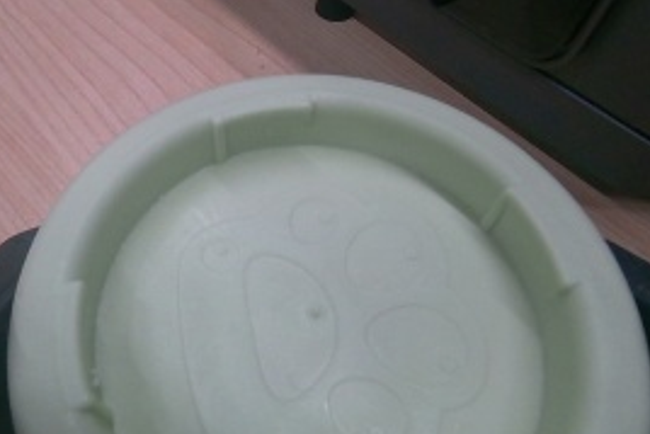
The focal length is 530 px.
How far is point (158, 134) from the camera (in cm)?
7.5
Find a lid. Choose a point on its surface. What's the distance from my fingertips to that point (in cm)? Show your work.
Where the fingertips would meet: at (293, 241), depth ≈ 11.2 cm
Lid: at (326, 316), depth ≈ 6.9 cm
Forward = object depth - fingertip depth = 6.9 - 11.2 = -4.3 cm
Right of the fingertips ≈ 0.1 cm
Down from the fingertips ≈ 0.7 cm
Total distance = √(forward² + right² + down²) = √((-4.3)² + 0.1² + 0.7²) = 4.4 cm
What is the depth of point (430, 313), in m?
0.069
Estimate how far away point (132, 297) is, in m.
0.069
